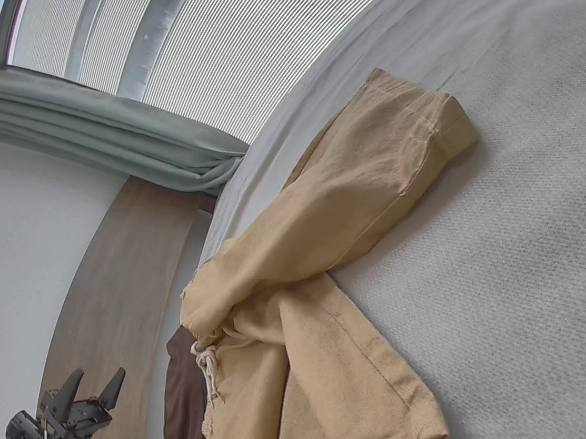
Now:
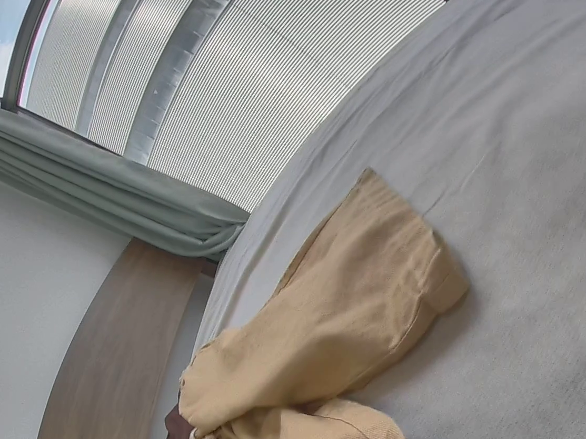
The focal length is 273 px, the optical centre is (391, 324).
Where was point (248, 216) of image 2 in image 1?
[248, 146]
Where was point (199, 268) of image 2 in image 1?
[198, 204]
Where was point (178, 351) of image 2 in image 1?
[180, 287]
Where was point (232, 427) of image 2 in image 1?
[234, 323]
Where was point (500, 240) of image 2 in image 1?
[509, 99]
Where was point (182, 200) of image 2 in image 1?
[180, 134]
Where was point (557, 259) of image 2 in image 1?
[564, 107]
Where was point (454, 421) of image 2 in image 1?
[465, 253]
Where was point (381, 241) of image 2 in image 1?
[391, 114]
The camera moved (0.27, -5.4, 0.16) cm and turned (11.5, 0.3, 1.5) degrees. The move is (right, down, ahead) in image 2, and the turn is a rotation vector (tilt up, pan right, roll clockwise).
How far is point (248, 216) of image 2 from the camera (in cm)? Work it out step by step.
Match in image 1: (248, 146)
Lens distortion: too large to triangulate
Estimated depth ≈ 118.3 cm
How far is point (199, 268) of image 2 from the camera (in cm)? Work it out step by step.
Match in image 1: (198, 204)
Lens distortion: too large to triangulate
Estimated depth ≈ 117.5 cm
